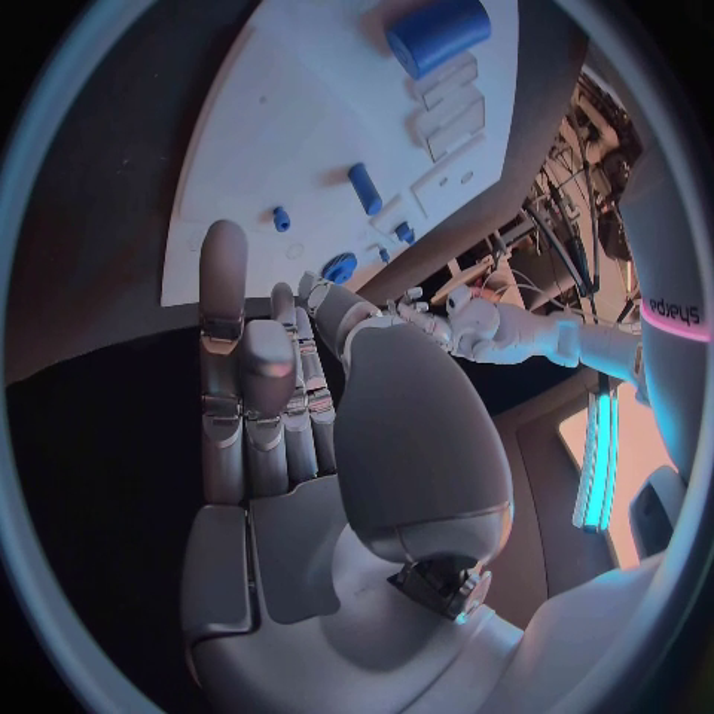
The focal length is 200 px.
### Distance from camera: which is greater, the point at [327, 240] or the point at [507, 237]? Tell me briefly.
The point at [507, 237] sits farther back.

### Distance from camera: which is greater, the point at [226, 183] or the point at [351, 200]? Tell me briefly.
The point at [351, 200] sits farther back.

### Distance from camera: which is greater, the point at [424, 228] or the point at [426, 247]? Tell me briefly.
The point at [426, 247] sits farther back.

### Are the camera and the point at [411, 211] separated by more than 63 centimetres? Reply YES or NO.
NO

